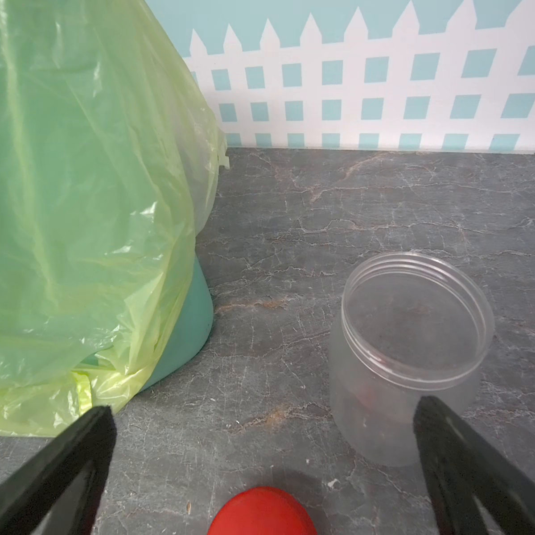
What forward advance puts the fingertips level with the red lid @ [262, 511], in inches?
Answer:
1.3 in
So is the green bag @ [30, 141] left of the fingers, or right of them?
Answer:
left
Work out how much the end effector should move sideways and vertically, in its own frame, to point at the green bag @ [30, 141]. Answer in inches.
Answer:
left 3.4 in / up 2.9 in
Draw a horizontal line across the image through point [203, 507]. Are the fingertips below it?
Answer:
no
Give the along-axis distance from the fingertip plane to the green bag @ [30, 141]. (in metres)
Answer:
0.054 m
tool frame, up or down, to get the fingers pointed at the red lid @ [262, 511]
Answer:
down
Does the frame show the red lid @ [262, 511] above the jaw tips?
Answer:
no
